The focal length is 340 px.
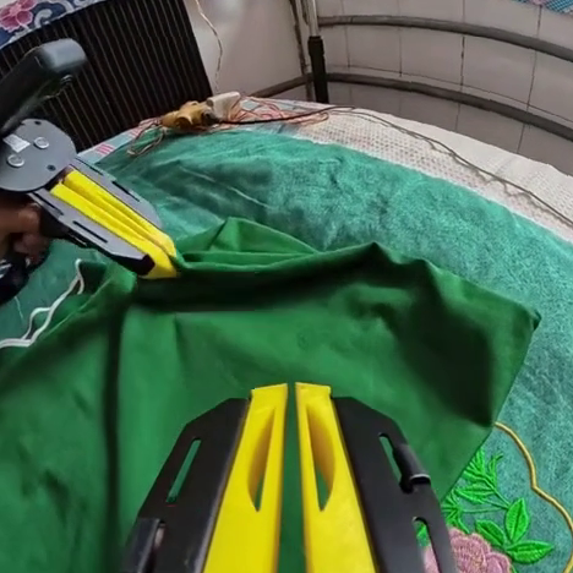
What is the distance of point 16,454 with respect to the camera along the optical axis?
9.41 inches

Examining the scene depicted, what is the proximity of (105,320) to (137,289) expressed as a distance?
0.148ft

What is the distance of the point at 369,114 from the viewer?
673mm

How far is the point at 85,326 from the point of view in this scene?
12.84 inches

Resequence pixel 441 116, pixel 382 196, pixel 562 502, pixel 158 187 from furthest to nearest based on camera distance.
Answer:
pixel 441 116
pixel 158 187
pixel 382 196
pixel 562 502

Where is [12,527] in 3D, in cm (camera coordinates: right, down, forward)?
(-24.9, 18.5, 19.2)

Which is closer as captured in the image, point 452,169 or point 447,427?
point 447,427

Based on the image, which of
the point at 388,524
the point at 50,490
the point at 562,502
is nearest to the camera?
the point at 388,524

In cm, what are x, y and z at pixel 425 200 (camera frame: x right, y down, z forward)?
(15.6, -10.6, 38.4)

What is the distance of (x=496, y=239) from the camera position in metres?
0.321

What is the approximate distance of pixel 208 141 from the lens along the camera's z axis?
2.192 ft

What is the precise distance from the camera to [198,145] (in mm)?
665

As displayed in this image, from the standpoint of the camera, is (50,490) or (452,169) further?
(452,169)

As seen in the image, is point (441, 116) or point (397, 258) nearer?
point (397, 258)

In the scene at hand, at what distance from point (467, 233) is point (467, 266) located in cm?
4.9

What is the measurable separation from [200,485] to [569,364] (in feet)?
0.972

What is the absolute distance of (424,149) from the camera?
1.761 feet

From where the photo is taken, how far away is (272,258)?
13.84 inches

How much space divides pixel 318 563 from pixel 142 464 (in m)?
0.218

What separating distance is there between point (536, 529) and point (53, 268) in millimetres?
674

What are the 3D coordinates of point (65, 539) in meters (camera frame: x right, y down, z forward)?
(-0.181, 0.181, 0.185)

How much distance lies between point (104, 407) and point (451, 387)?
28.0 centimetres

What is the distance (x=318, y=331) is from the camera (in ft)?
0.924
